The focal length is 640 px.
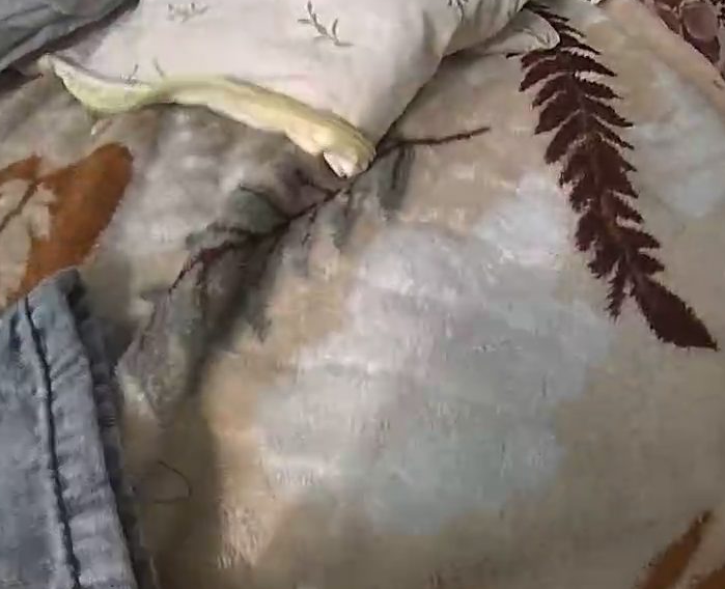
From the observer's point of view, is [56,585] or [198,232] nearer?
[56,585]

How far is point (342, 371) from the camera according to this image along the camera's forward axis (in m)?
0.17

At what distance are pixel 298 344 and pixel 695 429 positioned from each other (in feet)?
0.38

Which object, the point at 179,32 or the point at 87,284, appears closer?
the point at 87,284

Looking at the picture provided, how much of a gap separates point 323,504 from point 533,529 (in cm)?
5.2

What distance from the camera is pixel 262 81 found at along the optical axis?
220 mm

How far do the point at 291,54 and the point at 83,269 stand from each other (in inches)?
4.23

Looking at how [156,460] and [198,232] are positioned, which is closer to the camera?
[156,460]

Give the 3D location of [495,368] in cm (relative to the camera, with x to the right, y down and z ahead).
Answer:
(3.7, 1.9, 17.3)

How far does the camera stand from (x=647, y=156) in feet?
0.77

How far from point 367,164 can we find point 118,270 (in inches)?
3.67

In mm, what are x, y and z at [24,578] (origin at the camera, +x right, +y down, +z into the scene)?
(-75, 62, 118)

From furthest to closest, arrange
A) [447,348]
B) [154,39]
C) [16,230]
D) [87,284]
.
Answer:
1. [154,39]
2. [16,230]
3. [87,284]
4. [447,348]

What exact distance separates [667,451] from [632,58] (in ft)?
0.69

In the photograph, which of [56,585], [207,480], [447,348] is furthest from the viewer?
[447,348]

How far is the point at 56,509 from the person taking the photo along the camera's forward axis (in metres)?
0.13

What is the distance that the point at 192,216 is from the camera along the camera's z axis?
8.59 inches

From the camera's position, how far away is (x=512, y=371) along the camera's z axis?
172 mm

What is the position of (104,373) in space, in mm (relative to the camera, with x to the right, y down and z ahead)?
(-72, 21, 167)

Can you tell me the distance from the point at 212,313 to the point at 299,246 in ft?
0.13

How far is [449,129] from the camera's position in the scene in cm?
24.5

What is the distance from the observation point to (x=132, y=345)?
173 millimetres

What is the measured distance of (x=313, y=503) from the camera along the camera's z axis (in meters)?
0.15
